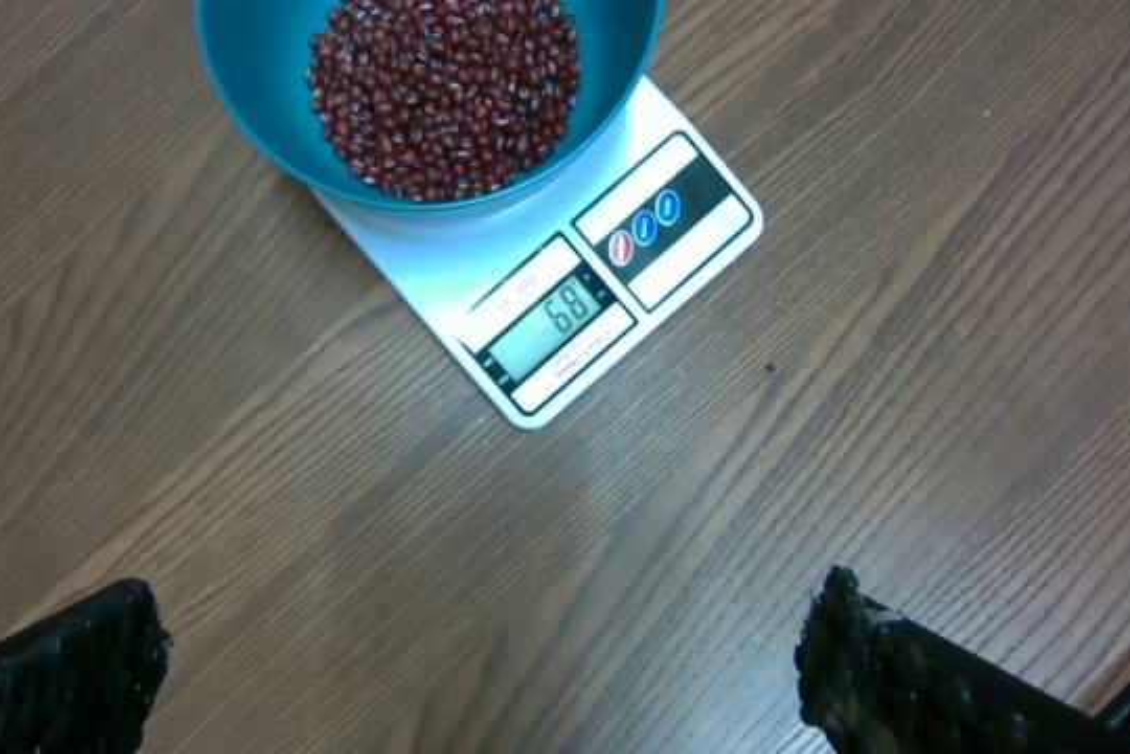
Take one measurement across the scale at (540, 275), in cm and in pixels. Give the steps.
Physical size ≈ 15.2 cm
Edge pixels: (423, 318), (672, 104)
Size in the image = √((672 - 423)² + (318 - 104)²) = 328 px
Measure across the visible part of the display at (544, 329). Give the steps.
Physical size ≈ 5.2 cm
Edge pixels: (503, 365), (588, 291)
Size in the image = √((588 - 503)² + (365 - 291)²) = 113 px
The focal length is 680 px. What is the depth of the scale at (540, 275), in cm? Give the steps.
Distance from the camera = focal length · physical size / size in the image = 680 · 15.2 / 328 = 31.5 cm
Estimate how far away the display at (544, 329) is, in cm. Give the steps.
Distance from the camera = focal length · physical size / size in the image = 680 · 5.2 / 113 = 31.3 cm
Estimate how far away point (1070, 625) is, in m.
0.306
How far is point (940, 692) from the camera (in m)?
0.070
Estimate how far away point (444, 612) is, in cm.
32.1
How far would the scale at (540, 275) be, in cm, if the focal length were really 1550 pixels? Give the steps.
Distance from the camera = focal length · physical size / size in the image = 1550 · 15.2 / 328 = 71.8 cm
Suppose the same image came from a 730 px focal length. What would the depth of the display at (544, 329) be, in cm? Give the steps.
Distance from the camera = focal length · physical size / size in the image = 730 · 5.2 / 113 = 33.6 cm
